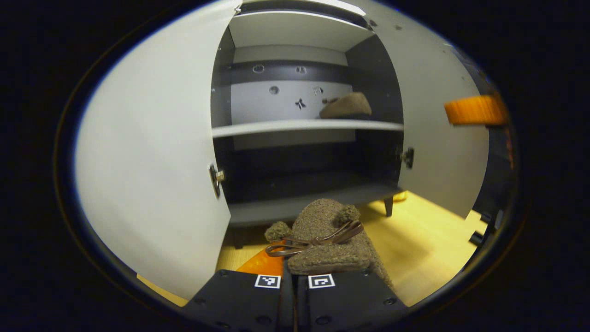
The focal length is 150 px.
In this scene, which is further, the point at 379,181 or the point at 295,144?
the point at 295,144

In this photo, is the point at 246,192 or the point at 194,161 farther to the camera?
the point at 246,192

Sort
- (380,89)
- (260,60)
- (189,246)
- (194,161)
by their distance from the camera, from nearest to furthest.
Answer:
(189,246), (194,161), (380,89), (260,60)

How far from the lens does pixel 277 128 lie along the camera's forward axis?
0.856 feet

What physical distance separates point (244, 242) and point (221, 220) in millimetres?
181

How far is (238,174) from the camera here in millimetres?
515

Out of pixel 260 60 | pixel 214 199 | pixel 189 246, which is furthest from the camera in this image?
pixel 260 60

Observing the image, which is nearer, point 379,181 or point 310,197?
point 310,197

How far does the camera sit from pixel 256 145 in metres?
0.516

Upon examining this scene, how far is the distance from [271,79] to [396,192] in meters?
0.601

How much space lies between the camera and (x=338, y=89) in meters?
0.507

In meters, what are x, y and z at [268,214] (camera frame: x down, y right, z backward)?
(0.113, -0.056, -0.299)

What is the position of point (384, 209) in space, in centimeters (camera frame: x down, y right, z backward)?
(17.2, 33.2, -45.1)

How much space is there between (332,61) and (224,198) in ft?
2.256

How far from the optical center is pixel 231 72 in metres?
0.412

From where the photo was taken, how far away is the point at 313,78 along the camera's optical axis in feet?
1.568

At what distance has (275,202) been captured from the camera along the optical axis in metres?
0.346

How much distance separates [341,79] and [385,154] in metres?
0.393

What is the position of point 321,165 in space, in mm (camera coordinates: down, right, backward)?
(-9, 104, -574)

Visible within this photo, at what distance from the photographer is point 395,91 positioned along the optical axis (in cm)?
30.3

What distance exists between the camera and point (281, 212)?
304 millimetres

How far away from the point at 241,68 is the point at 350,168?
629 millimetres

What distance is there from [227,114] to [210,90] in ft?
0.722
